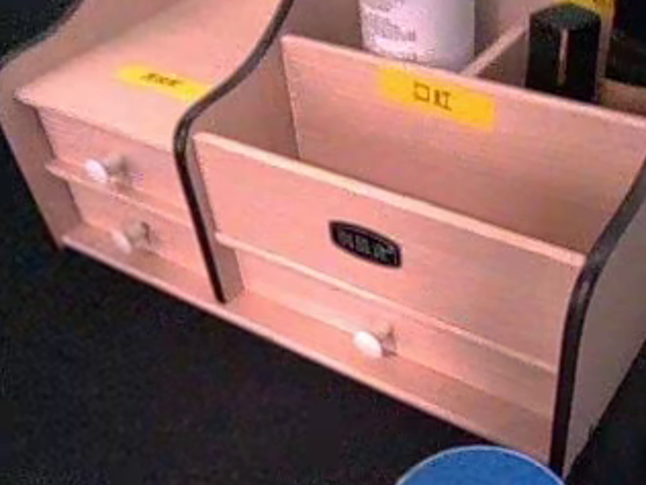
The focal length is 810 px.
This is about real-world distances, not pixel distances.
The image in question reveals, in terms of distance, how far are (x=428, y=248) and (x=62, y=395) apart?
17.3 cm

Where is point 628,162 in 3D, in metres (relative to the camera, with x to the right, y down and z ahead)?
(0.103, -0.027, 0.265)

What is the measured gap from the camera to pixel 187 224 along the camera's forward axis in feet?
1.166

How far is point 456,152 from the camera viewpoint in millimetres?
311

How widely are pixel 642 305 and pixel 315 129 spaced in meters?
0.155

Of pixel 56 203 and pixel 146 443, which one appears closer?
pixel 146 443

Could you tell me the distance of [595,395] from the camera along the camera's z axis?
27.1cm

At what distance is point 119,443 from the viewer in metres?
0.317

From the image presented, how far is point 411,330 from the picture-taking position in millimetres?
303

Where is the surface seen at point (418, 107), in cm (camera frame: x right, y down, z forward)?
(3.7, -5.1, 31.0)

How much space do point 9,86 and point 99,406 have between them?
14.7 centimetres

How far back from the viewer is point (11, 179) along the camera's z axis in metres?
0.479

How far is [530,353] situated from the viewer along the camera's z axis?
0.263 metres

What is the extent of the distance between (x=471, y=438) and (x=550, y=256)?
9.3 cm

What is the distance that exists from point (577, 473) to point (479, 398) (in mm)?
46

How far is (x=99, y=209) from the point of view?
40.2cm

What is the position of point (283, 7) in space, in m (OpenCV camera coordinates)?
(-0.015, -0.095, 0.337)

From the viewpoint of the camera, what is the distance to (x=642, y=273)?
0.270m

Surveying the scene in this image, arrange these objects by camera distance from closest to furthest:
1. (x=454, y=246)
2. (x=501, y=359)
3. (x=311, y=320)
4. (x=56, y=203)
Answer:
1. (x=454, y=246)
2. (x=501, y=359)
3. (x=311, y=320)
4. (x=56, y=203)

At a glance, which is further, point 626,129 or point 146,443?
point 146,443

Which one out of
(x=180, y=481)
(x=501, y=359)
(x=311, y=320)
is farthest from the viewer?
(x=311, y=320)

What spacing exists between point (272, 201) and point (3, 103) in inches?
5.76

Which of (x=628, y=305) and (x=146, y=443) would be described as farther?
(x=146, y=443)
